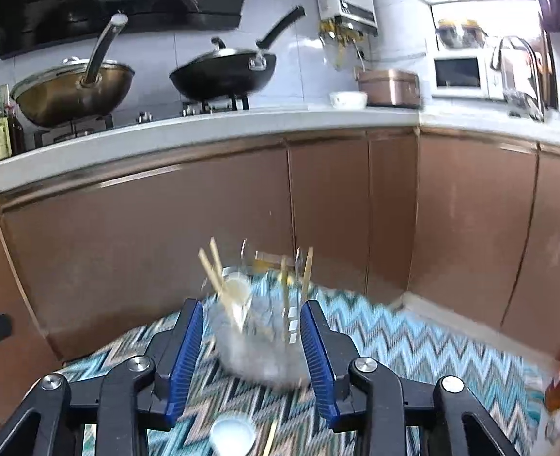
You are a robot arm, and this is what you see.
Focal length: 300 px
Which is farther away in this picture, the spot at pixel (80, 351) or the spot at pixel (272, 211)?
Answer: the spot at pixel (272, 211)
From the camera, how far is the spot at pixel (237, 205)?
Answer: 57.6 cm
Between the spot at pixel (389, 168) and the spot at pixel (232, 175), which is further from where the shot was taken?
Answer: the spot at pixel (389, 168)
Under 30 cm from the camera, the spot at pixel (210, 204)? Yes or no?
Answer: no
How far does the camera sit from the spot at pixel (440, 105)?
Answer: 131.3 cm
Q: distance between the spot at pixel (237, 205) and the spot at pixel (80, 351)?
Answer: 42.9 cm
